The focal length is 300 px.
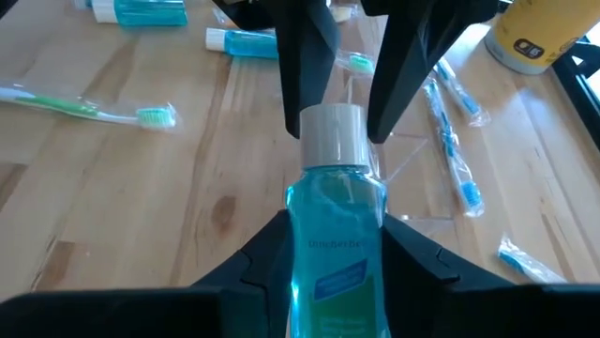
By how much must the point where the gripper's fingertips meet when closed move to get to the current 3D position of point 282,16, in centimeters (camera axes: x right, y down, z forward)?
(-2.1, -8.2, 1.6)

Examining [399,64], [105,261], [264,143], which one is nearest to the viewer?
[399,64]

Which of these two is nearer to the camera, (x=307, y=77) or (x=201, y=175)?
(x=307, y=77)

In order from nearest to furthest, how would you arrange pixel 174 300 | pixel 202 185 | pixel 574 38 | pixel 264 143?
pixel 174 300 → pixel 202 185 → pixel 264 143 → pixel 574 38

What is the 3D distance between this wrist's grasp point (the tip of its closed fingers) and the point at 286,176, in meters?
0.18

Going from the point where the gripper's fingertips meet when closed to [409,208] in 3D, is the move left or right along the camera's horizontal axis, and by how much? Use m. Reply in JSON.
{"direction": "right", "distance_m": 0.090}

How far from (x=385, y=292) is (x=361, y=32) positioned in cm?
41.1

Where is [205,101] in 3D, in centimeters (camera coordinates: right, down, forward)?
(-10.2, -6.8, 30.6)

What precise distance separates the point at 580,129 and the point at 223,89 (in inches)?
19.24

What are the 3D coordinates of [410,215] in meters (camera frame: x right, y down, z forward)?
(0.100, 0.045, 0.292)

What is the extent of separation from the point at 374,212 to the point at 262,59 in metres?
0.31

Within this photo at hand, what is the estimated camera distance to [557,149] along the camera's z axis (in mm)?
391

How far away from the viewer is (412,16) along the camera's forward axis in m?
0.10

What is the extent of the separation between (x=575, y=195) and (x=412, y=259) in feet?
1.34

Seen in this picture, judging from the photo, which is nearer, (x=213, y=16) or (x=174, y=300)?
(x=174, y=300)

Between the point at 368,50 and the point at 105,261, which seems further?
the point at 368,50

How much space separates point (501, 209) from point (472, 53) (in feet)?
0.87

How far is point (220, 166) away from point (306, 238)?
0.661 feet

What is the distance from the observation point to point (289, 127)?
121 mm

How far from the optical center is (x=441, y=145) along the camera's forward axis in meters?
0.35

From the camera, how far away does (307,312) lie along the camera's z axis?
0.09 m

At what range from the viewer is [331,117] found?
3.64 inches

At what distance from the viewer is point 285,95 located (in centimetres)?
12.1

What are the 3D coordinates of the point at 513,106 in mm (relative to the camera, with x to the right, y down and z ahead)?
(287, -87, 417)

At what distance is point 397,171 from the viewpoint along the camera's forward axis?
1.034 ft

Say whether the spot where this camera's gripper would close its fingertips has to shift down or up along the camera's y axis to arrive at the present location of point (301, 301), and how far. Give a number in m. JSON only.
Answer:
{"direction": "down", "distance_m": 0.021}

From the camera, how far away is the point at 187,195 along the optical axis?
254 mm
